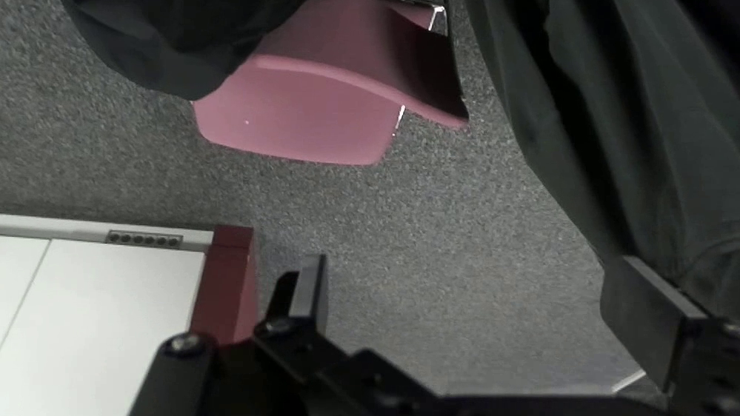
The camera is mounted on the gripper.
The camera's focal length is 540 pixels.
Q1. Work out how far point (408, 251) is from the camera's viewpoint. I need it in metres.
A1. 2.364 m.

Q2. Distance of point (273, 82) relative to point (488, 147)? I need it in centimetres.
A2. About 101.1 cm apart.

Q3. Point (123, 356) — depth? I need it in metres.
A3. About 1.919 m.

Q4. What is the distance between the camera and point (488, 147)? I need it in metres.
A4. Estimated at 1.841 m.

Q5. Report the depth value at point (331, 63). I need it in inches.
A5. The depth is 29.1 in.

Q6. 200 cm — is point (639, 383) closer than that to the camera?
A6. No.

